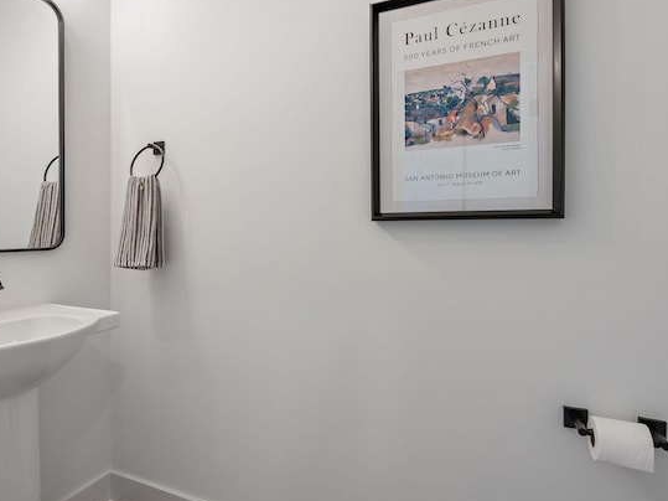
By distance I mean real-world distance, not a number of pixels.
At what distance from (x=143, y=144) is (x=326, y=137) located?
33.3 inches

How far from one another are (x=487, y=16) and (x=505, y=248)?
2.06 ft

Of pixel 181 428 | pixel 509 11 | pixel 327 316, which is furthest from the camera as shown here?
pixel 181 428

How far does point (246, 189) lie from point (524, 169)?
91 cm

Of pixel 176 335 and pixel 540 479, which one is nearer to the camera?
pixel 540 479

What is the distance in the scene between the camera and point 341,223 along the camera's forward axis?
1.32 metres

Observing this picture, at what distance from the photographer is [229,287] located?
1.51 metres

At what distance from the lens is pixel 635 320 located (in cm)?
103

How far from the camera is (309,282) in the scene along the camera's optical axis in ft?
4.50

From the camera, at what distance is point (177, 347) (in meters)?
1.62

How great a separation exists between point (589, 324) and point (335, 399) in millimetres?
773

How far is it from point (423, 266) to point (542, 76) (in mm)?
586

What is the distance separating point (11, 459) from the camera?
117cm

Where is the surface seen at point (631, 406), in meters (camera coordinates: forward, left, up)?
(1.04, -0.74, -0.39)

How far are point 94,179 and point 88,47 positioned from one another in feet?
1.76

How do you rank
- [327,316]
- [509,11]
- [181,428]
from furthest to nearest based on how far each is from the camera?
[181,428] > [327,316] > [509,11]

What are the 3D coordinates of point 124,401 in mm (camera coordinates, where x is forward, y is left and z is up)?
(1744, 918, -659)

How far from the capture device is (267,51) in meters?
1.42

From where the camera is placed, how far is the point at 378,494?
1298 mm

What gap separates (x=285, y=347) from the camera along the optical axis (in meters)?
1.42

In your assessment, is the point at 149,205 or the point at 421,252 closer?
the point at 421,252

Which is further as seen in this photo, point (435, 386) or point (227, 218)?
point (227, 218)

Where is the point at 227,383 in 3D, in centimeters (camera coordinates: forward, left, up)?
(152, 41, -50)
